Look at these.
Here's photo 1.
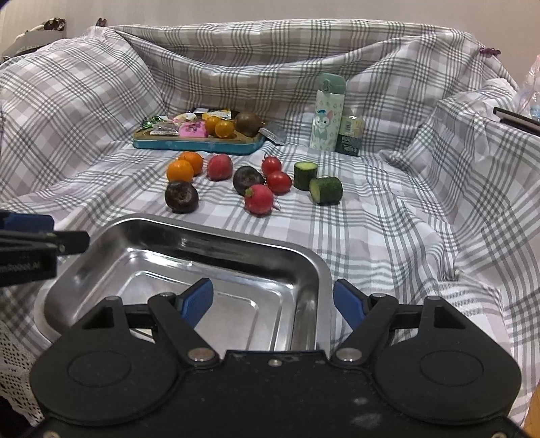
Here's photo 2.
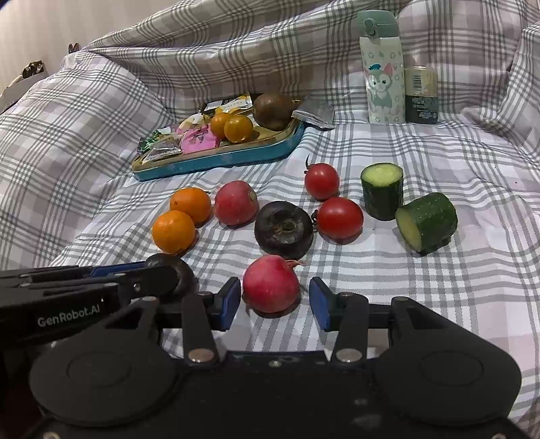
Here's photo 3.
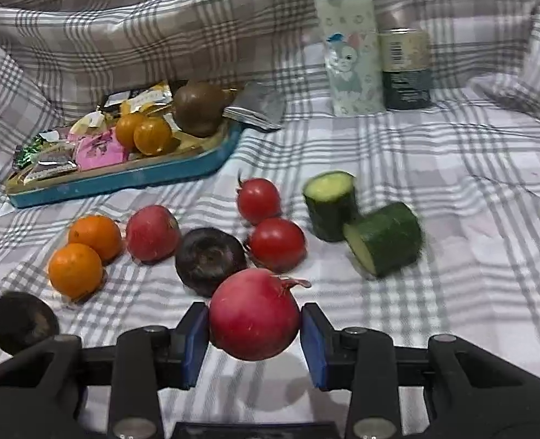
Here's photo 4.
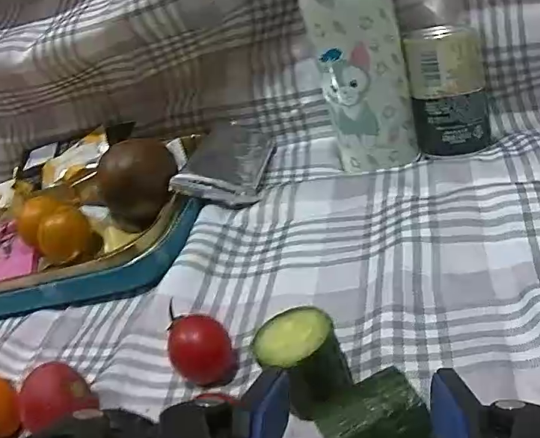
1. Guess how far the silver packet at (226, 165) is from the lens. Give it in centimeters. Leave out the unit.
43.6
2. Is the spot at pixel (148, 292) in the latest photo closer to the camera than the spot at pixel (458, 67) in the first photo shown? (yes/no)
Yes
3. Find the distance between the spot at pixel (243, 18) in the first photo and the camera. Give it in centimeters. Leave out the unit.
50.2
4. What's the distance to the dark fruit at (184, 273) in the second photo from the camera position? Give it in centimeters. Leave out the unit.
17.5
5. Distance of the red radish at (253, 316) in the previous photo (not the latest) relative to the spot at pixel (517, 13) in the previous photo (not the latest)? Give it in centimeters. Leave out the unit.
45.4
